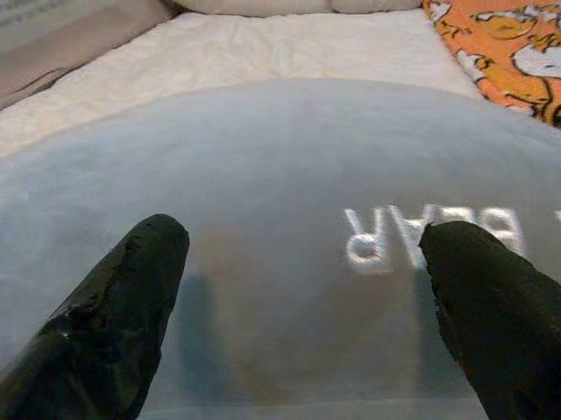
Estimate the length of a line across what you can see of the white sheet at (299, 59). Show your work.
Actual span: about 77.5 cm
Edges: (44, 91), (441, 42)
Span in the image = sqrt((441 - 44)^2 + (91 - 42)^2) = 400 px
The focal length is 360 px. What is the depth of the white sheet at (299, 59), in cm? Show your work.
Depth = focal length * actual span / span in the image = 360 * 77.5 / 400 = 69.8 cm
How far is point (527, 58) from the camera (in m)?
0.612
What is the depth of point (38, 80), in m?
0.664
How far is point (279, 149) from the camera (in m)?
0.149
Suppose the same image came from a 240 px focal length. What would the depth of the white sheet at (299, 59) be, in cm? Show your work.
Depth = focal length * actual span / span in the image = 240 * 77.5 / 400 = 46.5 cm
